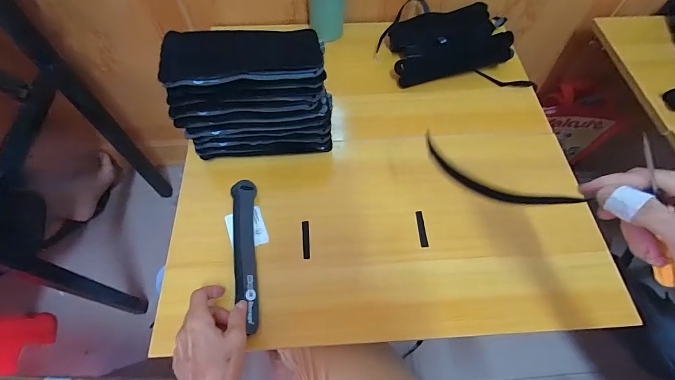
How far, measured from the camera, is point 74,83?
672 mm

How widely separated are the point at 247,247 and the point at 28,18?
58.2 cm

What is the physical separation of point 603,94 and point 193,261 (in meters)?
1.002

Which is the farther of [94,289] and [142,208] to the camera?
[142,208]

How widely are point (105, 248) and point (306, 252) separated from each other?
0.820 meters

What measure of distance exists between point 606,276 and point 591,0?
0.613m

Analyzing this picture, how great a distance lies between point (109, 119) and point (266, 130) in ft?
1.710

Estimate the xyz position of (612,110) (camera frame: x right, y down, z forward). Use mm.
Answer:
(692, -201, 841)

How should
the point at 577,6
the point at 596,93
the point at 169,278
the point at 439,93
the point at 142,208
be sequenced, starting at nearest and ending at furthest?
the point at 169,278 → the point at 439,93 → the point at 577,6 → the point at 596,93 → the point at 142,208

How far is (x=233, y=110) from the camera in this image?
0.450 m

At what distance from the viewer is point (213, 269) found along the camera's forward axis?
1.505 feet

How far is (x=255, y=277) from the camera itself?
423 millimetres

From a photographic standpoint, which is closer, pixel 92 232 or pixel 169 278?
pixel 169 278

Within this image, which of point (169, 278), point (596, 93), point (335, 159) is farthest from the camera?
point (596, 93)

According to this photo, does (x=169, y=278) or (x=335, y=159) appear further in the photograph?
(x=335, y=159)

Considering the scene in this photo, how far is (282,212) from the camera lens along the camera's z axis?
0.476 metres

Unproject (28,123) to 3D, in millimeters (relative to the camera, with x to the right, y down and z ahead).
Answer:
(-537, -116, 580)

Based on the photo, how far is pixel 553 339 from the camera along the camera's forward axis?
2.717 feet

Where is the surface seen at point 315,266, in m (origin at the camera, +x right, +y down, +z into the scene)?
(-0.029, 0.101, 0.442)

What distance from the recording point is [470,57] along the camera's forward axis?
62.4 cm

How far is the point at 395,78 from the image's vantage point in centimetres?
60.8

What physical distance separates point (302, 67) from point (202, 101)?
13.8cm

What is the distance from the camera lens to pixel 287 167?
1.736 feet
